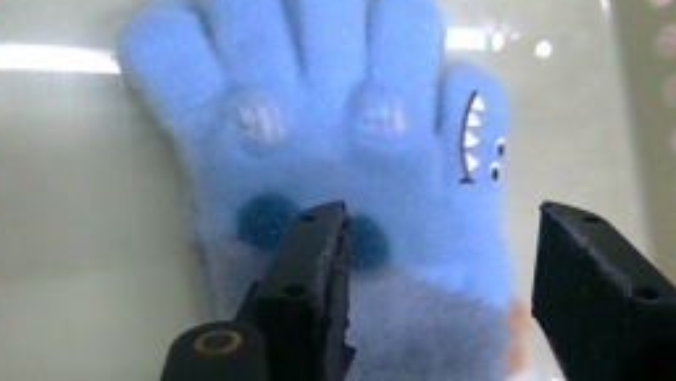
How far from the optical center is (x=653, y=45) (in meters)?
0.167

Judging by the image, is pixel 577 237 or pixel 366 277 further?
pixel 366 277

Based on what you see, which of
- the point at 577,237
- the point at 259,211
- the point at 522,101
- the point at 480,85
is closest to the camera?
the point at 577,237

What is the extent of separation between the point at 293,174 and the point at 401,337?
0.043 metres

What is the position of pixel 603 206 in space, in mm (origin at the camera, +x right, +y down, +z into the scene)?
(85, 5, 175)

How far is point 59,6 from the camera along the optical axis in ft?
0.452

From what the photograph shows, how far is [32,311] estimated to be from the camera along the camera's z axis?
0.428 feet

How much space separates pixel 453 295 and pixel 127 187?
80mm

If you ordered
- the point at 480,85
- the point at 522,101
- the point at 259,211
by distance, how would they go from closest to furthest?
the point at 259,211 < the point at 480,85 < the point at 522,101

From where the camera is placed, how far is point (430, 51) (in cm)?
14.7

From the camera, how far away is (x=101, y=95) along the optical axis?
13.9 centimetres

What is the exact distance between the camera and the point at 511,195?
0.166 metres

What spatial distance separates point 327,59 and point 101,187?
2.35 inches

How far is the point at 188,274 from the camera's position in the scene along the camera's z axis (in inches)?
5.51

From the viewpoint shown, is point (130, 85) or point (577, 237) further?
point (130, 85)

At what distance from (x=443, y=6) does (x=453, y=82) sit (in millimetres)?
33

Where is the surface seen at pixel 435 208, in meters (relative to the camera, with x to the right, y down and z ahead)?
(0.023, 0.004, 0.134)

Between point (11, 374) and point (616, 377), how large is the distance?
12.2 centimetres

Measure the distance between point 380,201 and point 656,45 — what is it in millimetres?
105

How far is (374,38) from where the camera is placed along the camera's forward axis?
0.143 meters

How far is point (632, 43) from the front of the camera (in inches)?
6.86

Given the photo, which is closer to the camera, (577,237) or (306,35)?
(577,237)

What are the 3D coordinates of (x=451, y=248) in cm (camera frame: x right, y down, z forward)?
(2.7, 1.4, 13.2)
